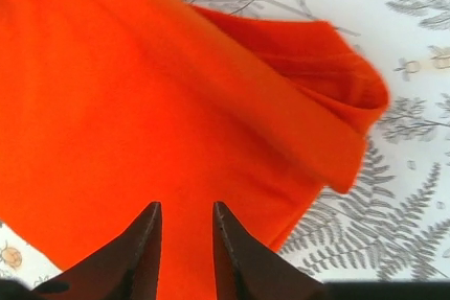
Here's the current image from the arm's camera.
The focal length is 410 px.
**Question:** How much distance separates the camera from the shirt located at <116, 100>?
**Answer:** 22.3 cm

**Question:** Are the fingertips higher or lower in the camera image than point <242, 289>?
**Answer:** higher

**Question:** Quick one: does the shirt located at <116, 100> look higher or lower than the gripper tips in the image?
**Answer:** higher

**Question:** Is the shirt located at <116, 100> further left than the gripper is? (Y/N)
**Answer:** Y

